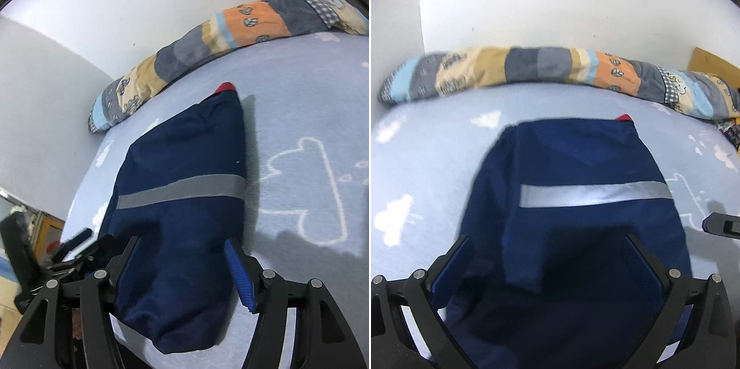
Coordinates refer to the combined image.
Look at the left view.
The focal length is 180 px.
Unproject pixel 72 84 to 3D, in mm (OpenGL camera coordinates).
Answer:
(-697, 646, -807)

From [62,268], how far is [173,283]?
0.146m

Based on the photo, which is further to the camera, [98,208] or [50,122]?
[50,122]

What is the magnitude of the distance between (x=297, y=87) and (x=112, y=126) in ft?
2.937

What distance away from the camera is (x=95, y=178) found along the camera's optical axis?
25.31 inches

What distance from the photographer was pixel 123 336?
189 mm

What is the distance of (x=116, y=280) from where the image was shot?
6.9cm

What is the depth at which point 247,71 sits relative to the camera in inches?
12.14

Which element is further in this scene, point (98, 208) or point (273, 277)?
point (98, 208)

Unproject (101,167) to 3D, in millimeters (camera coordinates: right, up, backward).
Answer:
(-332, 73, -651)

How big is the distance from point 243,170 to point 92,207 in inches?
19.71

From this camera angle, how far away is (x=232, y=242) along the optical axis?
0.108 m

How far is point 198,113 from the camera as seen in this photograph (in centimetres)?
24.8

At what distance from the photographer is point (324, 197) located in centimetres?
12.6

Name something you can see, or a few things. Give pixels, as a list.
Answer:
- garment (183, 159)

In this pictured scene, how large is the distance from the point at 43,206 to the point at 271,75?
0.988 meters

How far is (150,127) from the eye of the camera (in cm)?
48.4

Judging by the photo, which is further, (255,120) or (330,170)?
(255,120)
